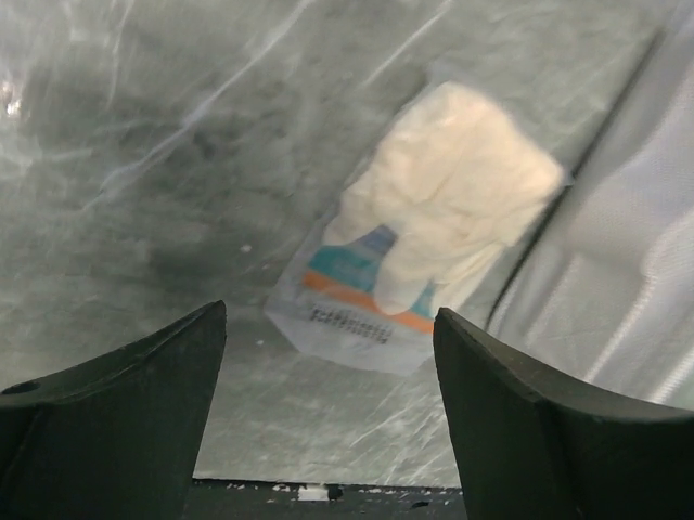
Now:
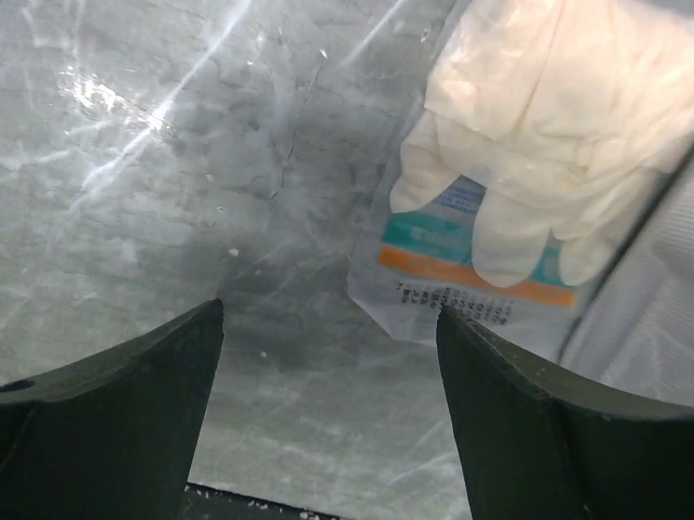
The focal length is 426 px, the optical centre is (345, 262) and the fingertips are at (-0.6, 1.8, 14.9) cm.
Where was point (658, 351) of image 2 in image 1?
[569, 312]
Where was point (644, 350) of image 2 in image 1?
[558, 312]
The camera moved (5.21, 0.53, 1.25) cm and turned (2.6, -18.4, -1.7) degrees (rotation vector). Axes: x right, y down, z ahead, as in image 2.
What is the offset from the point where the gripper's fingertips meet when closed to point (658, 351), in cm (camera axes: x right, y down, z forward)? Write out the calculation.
In image 1: (569, 312)
Lens distortion: small
Without the rotation = (569, 312) rotated by (-2.6, 18.4, 1.7) degrees = (789, 360)
Shift in x = 789 - 658 = 131 px
Pixels from centre = 789 - 345 = 444 px
Depth = (focal length * move right - pixels from centre * move ahead) / shift = (426 * 5.21 - 444 * 1.25) / 131 = (2219.46 - 555) / 131 = 1664.46 / 131 = 12.7 cm
Right of the camera ~ 9.5 cm
Down from the camera ~ 2.7 cm
From the fingertips = (right, down, depth) - fingertips = (9.5, 2.7, 12.7) - (-0.6, 1.8, 14.9) = (10.1, 0.9, -2.2) cm
Between the fingers? no
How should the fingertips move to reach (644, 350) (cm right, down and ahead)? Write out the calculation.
In image 1: (558, 312)
Lens distortion: small
Without the rotation = (558, 312) rotated by (-2.6, 18.4, 1.7) degrees = (771, 358)
Shift in x = 771 - 644 = 127 px
Pixels from centre = 771 - 345 = 426 px
Depth = (focal length * move right - pixels from centre * move ahead) / shift = (426 * 5.21 - 426 * 1.25) / 127 = (2219.46 - 532.5) / 127 = 1686.96 / 127 = 13.3 cm
Right of the camera ~ 9.5 cm
Down from the camera ~ 2.8 cm
From the fingertips = (right, down, depth) - fingertips = (9.5, 2.8, 13.3) - (-0.6, 1.8, 14.9) = (10.1, 1.0, -1.6) cm
Between the fingers? no
